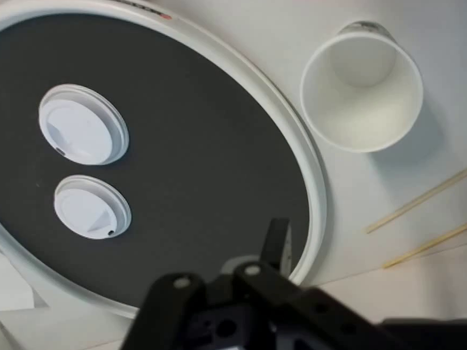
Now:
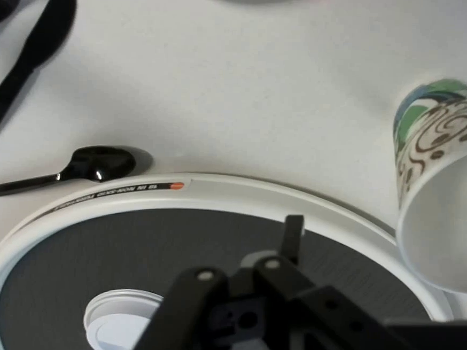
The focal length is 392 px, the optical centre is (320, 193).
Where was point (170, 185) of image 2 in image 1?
[161, 14]
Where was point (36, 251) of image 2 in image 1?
[29, 24]
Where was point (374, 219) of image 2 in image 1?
[297, 114]
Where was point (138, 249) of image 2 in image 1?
[114, 57]
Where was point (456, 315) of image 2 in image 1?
[328, 221]
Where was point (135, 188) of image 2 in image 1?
[134, 4]
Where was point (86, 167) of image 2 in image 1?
out of view
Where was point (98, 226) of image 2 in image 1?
[91, 24]
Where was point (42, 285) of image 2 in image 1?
[19, 57]
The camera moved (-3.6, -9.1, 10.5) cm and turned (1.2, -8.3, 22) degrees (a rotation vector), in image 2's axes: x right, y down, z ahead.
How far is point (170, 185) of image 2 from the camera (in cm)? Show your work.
In image 1: (161, 14)
Lens distortion: small
Without the rotation = (161, 14) rotated by (-1.2, 8.3, -22) degrees = (174, 91)
Shift in y = 91 - 185 = -94 px
Pixels from centre = 91 - 193 = -102 px
Depth = (focal length * move down - pixels from centre * move ahead) / shift = (392 * (-9.1) - (-102) * 10.5) / (-94) = (-3567.2 - (-1071)) / (-94) = -2496.2 / (-94) = 26.6 cm
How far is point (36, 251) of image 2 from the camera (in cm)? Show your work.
In image 1: (29, 24)
Lens distortion: small
Without the rotation = (29, 24) rotated by (-1.2, 8.3, -22) degrees = (74, 148)
Shift in y = 148 - 251 = -103 px
Pixels from centre = 148 - 193 = -45 px
Depth = (focal length * move down - pixels from centre * move ahead) / shift = (392 * (-9.1) - (-45) * 10.5) / (-103) = (-3567.2 - (-472.5)) / (-103) = -3094.7 / (-103) = 30.0 cm
